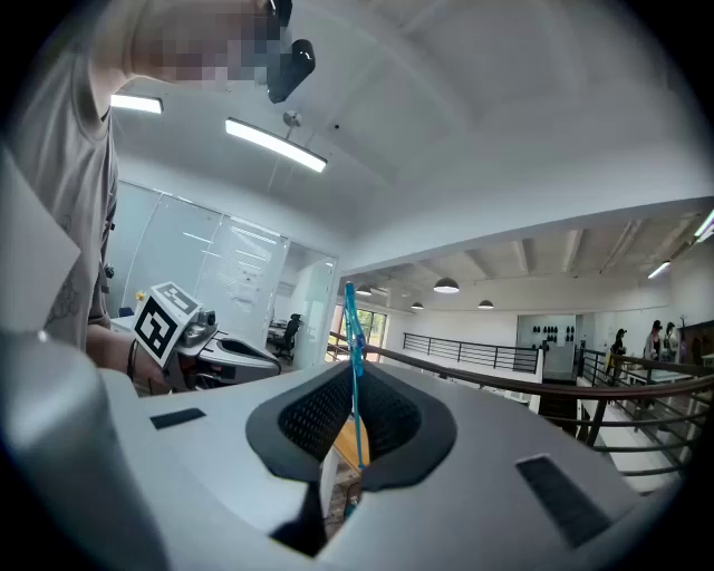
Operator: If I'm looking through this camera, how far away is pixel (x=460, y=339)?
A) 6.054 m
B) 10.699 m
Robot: A)
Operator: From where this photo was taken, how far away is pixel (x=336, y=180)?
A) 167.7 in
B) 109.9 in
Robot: B)
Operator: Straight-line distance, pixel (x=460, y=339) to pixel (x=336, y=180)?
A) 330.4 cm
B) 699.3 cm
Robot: B)
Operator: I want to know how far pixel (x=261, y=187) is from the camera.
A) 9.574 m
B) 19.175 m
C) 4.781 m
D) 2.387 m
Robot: D)
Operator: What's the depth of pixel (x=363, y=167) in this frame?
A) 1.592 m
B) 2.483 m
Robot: B)
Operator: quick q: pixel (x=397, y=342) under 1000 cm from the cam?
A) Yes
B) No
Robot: A)
